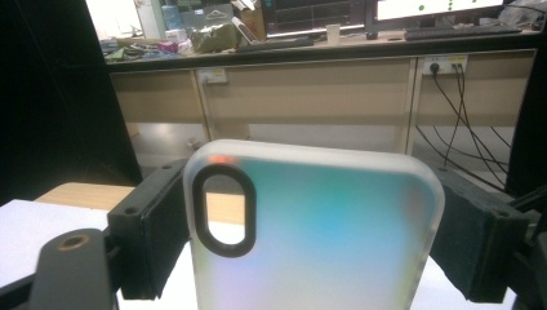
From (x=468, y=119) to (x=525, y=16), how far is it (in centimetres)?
55.4

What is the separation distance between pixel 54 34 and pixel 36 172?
0.61 metres

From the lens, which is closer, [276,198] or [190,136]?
[276,198]

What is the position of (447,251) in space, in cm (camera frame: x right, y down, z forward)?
(5.3, 2.9, 8.5)

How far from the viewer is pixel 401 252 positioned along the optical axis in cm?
8.0

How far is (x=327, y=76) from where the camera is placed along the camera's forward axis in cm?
147.7

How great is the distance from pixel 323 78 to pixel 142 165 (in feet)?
4.88

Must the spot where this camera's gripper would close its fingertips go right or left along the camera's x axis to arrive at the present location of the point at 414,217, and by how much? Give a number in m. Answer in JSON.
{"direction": "right", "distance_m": 0.029}

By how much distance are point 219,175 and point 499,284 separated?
8.1 centimetres

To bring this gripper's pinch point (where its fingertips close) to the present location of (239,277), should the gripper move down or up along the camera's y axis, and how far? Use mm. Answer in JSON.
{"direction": "down", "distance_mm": 32}

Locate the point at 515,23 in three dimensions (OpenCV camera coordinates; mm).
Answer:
(1190, -647, 1374)

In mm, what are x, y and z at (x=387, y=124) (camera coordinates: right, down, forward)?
(621, -167, 1525)

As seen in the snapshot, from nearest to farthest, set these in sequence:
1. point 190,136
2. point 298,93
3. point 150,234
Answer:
point 150,234
point 298,93
point 190,136

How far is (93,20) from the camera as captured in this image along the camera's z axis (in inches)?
46.02

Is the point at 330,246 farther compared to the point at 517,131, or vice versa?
the point at 517,131

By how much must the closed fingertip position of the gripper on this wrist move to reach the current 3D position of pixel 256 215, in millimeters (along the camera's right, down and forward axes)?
(-14, 10, -32)

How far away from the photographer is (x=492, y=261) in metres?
0.07

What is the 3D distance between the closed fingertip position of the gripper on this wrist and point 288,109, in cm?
154.4

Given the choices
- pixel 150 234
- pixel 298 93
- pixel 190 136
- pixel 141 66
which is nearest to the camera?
pixel 150 234

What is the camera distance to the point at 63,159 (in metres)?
1.38

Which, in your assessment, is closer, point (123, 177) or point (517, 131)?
point (517, 131)

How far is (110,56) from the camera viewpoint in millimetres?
1720

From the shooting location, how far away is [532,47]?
0.92 meters

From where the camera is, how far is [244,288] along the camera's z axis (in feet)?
0.30

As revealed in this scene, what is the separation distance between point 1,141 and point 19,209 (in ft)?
2.87

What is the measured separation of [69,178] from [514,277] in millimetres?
1721

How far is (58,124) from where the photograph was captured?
4.404 feet
